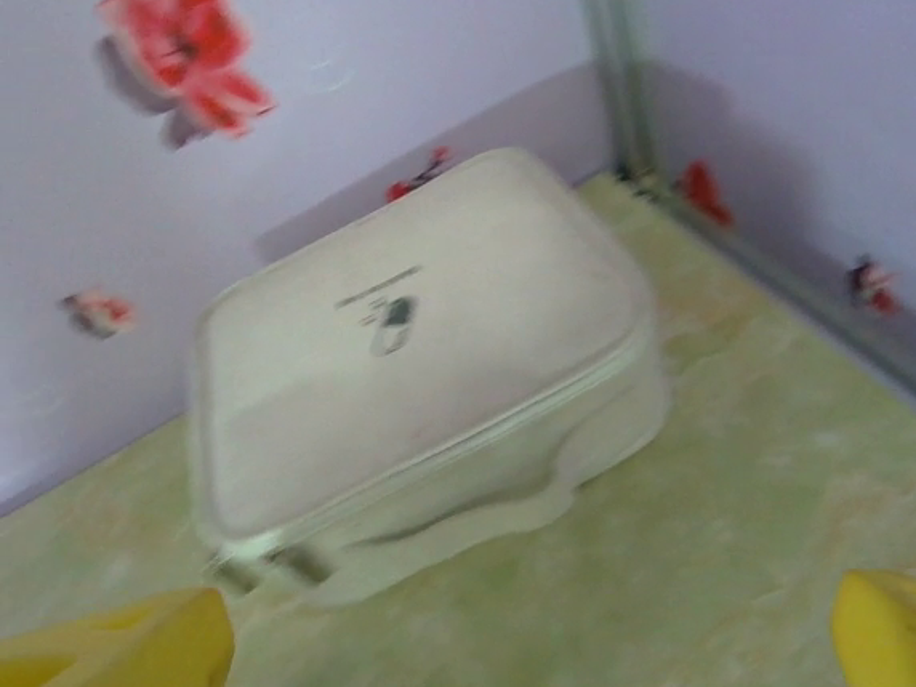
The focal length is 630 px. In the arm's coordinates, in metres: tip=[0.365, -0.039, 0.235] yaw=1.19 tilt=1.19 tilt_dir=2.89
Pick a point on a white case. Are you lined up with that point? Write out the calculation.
White case: at (425, 362)
Going straight down, the gripper lands: below the image
Gap right in the image ≈ -0.094 m
Gap up in the image ≈ 0.187 m
Image right, in the arm's axes = (cos(yaw), sin(yaw)) = (cos(1.19), sin(1.19)) = (0.372, 0.928)
Image up, in the arm's axes = (-sin(yaw), cos(yaw)) = (-0.928, 0.372)
Move = gap right × image right + gap up × image up = -0.094 × (0.372, 0.928) + 0.187 × (-0.928, 0.372) = (-0.209, -0.018) m
Goal = tip + move = (0.365, -0.039) + (-0.209, -0.018) = (0.156, -0.057) m
Distance to move = √((-0.209)² + (-0.018)²) = 0.210 m
Lined up (within 0.02 m)? 0.210 ≥ 0.02, so no
